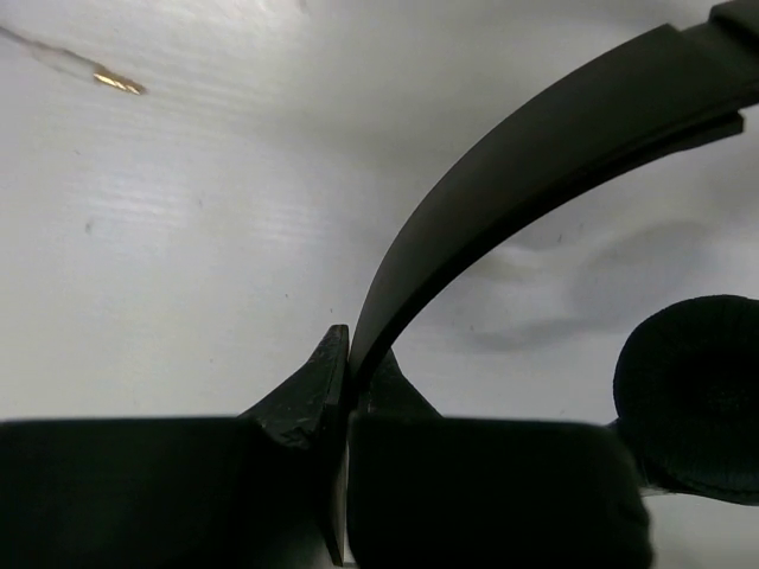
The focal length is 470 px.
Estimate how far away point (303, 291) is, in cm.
22.5
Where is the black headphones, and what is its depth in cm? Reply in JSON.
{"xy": [668, 94], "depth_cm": 5.9}
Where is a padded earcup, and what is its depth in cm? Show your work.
Position in the image: (686, 378)
Edges: (686, 301), (686, 485)
Apparent size = 485 − 301 = 184 px
True size ≈ 6.3 cm
Depth = focal length × true size / apparent size = 470 × 6.3 / 184 = 16.1 cm
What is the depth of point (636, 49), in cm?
6.9
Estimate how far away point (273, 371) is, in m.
0.252
